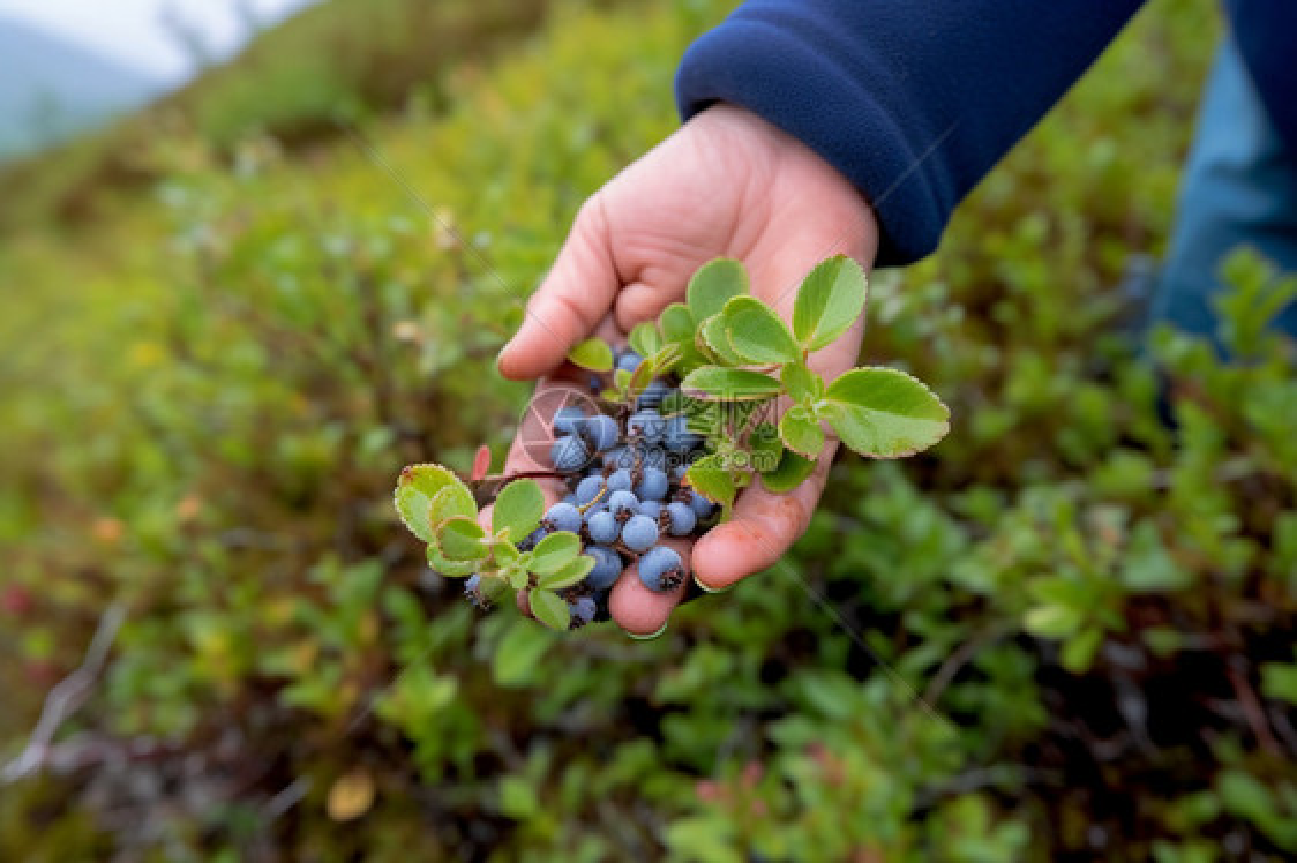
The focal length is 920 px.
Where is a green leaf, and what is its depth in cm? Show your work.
Position in the image: (885, 414)
Edge pixels: (825, 400), (949, 428)
Size in the image = √((949 − 825)² + (428 − 400)²) = 127 px
Physical size ≈ 3.2 cm
Depth = focal length × physical size / size in the image = 920 × 3.2 / 127 = 23.2 cm
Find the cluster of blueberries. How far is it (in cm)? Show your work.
Position in the image: (624, 494)
Edge pixels: (594, 619), (638, 358)
Size in the image = √((638 − 594)² + (619 − 358)²) = 265 px
Physical size ≈ 7.0 cm
Depth = focal length × physical size / size in the image = 920 × 7.0 / 265 = 24.3 cm
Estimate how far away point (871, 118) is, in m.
0.302
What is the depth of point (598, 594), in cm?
24.5
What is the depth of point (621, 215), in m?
0.311
